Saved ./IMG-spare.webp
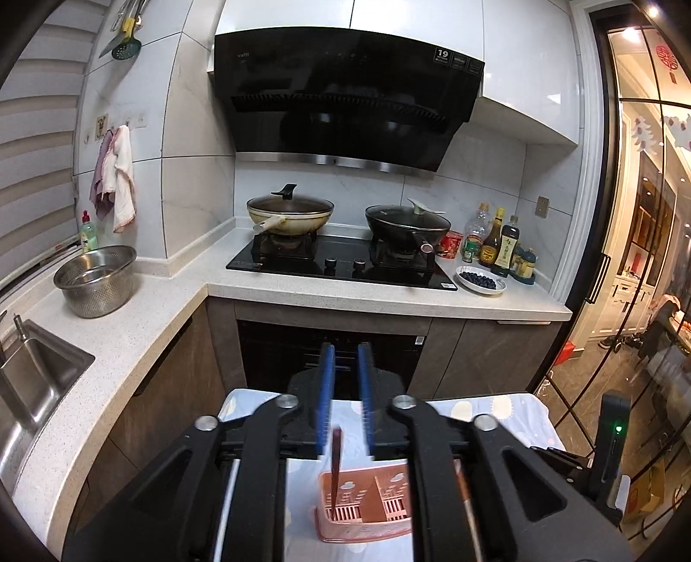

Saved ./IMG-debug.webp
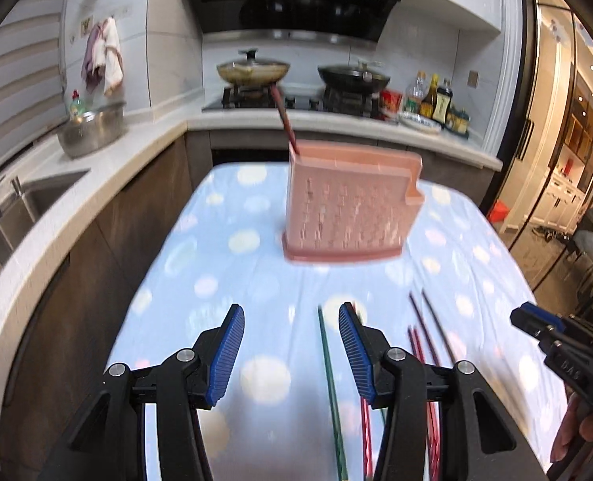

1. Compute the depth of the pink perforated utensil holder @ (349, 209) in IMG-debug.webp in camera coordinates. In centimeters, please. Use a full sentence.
The camera is separated from the pink perforated utensil holder @ (349, 209) in IMG-debug.webp by 27.9 centimetres.
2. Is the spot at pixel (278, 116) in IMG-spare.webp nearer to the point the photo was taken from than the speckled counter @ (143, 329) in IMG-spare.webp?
No.
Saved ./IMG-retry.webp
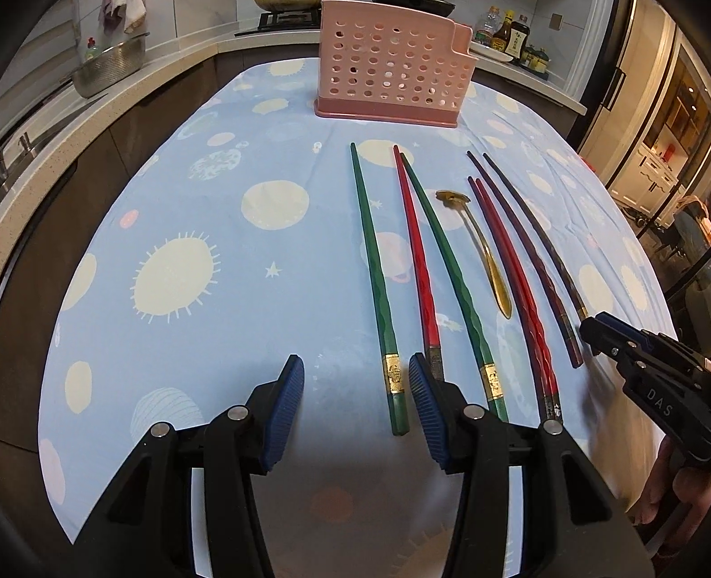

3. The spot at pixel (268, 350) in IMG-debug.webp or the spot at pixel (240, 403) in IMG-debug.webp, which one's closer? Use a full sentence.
Of the spot at pixel (240, 403) in IMG-debug.webp and the spot at pixel (268, 350) in IMG-debug.webp, the camera is closer to the spot at pixel (240, 403) in IMG-debug.webp.
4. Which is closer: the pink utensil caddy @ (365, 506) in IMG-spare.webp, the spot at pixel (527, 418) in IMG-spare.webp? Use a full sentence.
Comparing how far the pink utensil caddy @ (365, 506) in IMG-spare.webp and the spot at pixel (527, 418) in IMG-spare.webp are from the camera, the nearer is the pink utensil caddy @ (365, 506) in IMG-spare.webp.
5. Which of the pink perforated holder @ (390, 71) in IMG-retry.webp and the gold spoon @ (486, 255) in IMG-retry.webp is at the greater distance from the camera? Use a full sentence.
Comparing how far the pink perforated holder @ (390, 71) in IMG-retry.webp and the gold spoon @ (486, 255) in IMG-retry.webp are from the camera, the farther is the pink perforated holder.
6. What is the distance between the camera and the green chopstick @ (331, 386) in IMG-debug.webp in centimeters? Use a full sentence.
The green chopstick @ (331, 386) in IMG-debug.webp lies at roughly 20.9 centimetres from the camera.
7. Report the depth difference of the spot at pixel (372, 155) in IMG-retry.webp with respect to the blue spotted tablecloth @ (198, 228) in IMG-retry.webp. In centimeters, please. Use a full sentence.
The depth gap between the blue spotted tablecloth @ (198, 228) in IMG-retry.webp and the farther spot at pixel (372, 155) in IMG-retry.webp is 6.4 centimetres.
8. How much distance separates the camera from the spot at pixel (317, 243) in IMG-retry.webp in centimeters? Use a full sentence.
From the lens, the spot at pixel (317, 243) in IMG-retry.webp is about 17.1 centimetres away.
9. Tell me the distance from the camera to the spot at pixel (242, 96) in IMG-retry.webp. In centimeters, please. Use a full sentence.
The camera is separated from the spot at pixel (242, 96) in IMG-retry.webp by 30.6 centimetres.
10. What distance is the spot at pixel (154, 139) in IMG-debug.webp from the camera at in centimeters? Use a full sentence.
Measured from the camera, the spot at pixel (154, 139) in IMG-debug.webp is 53.9 centimetres away.
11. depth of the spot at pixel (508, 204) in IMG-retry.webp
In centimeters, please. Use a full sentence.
In camera coordinates, the spot at pixel (508, 204) in IMG-retry.webp has a depth of 21.5 centimetres.
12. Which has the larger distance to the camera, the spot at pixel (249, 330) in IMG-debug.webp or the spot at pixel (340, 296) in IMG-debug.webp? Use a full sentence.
Of the two, the spot at pixel (249, 330) in IMG-debug.webp and the spot at pixel (340, 296) in IMG-debug.webp, the farther is the spot at pixel (340, 296) in IMG-debug.webp.
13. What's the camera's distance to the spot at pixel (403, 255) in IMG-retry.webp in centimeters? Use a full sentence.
From the lens, the spot at pixel (403, 255) in IMG-retry.webp is about 17.3 centimetres away.
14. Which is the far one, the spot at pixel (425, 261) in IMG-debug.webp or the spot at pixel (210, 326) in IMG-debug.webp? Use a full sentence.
Checking the spot at pixel (425, 261) in IMG-debug.webp against the spot at pixel (210, 326) in IMG-debug.webp, the farther from the camera turns out to be the spot at pixel (425, 261) in IMG-debug.webp.
